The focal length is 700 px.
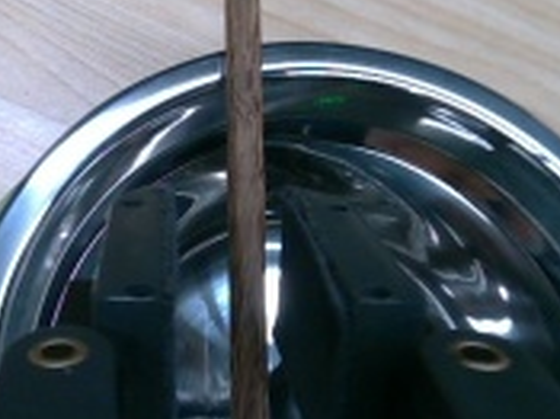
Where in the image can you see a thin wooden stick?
(238, 33)

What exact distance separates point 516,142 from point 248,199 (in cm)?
7.5

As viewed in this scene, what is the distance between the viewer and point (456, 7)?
0.23 m

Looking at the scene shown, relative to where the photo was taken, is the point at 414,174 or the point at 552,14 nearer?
the point at 414,174

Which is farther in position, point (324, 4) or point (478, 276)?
point (324, 4)

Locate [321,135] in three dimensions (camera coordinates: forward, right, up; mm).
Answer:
(153, 8, 16)

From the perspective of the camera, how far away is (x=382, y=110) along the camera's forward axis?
0.15m

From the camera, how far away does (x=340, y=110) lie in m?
0.15

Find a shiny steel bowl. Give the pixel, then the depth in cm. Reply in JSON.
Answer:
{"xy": [520, 142], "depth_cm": 15.2}

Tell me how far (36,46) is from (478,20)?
0.444 ft

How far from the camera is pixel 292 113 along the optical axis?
0.15 m

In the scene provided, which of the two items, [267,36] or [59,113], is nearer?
[59,113]

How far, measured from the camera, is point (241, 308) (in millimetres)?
94

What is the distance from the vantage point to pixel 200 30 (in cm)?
20.6

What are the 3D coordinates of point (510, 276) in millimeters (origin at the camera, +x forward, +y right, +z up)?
(154, 47, -14)

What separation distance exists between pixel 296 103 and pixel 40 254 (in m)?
0.06

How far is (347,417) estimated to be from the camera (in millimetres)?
78

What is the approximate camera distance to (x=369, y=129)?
156 millimetres
